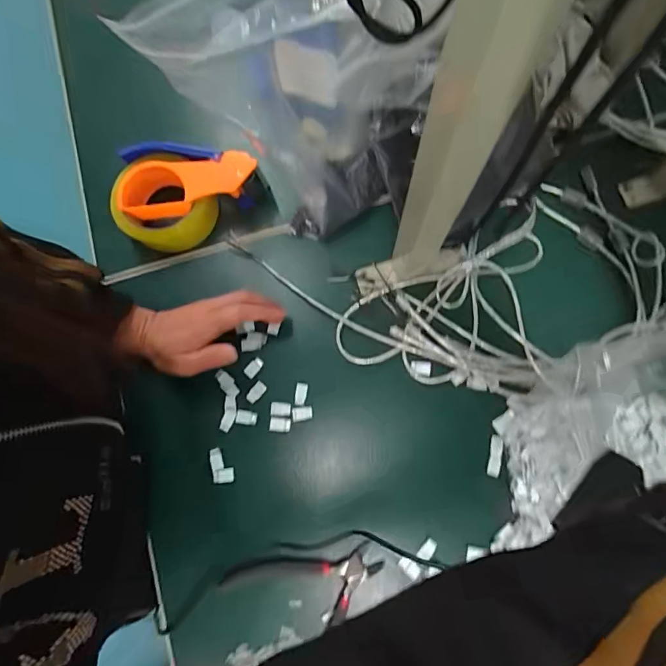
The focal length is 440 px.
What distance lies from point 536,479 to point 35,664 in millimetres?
399

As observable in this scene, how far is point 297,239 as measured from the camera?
50.7cm

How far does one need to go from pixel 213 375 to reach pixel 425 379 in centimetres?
22.6

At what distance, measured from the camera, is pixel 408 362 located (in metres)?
0.469

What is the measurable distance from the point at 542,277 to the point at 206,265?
39.8 centimetres

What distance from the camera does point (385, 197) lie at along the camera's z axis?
498mm

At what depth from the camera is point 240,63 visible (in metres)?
0.361

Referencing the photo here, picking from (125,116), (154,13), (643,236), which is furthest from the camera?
(125,116)

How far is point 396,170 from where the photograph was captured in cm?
41.8

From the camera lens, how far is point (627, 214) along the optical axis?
1.628 feet

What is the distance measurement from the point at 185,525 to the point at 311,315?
25.7 cm

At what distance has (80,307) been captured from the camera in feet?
1.338

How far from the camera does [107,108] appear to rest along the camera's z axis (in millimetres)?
885

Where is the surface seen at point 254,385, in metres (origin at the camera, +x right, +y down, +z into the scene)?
(-0.082, 0.055, 0.480)

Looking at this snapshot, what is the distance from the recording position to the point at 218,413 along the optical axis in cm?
48.0

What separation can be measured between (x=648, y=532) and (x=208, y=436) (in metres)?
0.378

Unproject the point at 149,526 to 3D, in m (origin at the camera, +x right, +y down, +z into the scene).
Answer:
(-0.183, 0.192, 0.470)

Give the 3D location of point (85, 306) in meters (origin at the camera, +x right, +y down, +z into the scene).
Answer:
(-0.222, -0.025, 0.409)

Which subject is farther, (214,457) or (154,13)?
(214,457)

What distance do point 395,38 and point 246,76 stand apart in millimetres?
193

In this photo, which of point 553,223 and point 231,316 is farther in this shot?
point 553,223

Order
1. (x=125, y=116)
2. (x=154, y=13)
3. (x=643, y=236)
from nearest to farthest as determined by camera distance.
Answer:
(x=154, y=13) < (x=643, y=236) < (x=125, y=116)

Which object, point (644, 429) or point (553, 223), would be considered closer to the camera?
point (644, 429)
